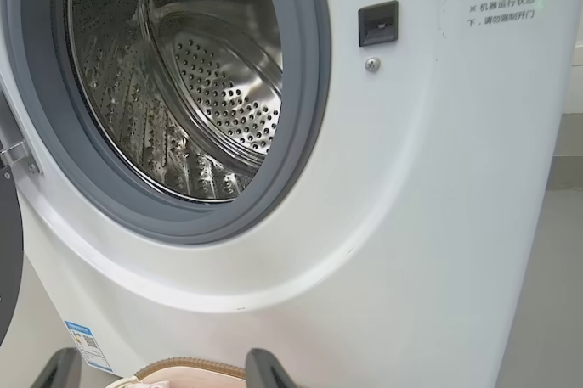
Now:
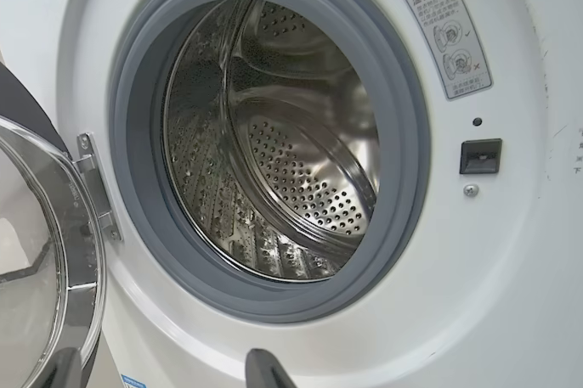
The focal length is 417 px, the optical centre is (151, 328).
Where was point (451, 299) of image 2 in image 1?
[363, 191]
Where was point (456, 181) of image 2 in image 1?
[357, 55]
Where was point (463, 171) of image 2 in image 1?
[363, 43]
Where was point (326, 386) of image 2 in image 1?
[252, 303]
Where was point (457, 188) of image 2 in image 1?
[359, 64]
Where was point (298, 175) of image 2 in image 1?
[229, 97]
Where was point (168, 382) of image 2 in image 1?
[110, 322]
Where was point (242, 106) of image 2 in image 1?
[164, 24]
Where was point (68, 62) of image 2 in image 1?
out of view
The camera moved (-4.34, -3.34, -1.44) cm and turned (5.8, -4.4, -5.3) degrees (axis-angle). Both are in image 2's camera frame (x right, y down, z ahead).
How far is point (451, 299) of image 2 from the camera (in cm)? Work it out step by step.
In image 1: (363, 191)
Lens distortion: small
Corrected for the turn = (363, 191) rotated by (-5.8, 4.4, 5.3) degrees = (409, 253)
Disparity in y = 253 - 299 = -46 px
Pixels from centre = 253 - 328 = -75 px
Depth = (focal length * move down - pixels from centre * move ahead) / disparity = (417 * (-3.34) - (-75) * (-1.44)) / (-46) = (-1392.78 - 108) / (-46) = -1500.78 / (-46) = 32.6 cm
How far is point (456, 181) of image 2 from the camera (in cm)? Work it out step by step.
In image 1: (357, 55)
Lens distortion: too large to triangulate
Depth by eye ~ 28.7 cm
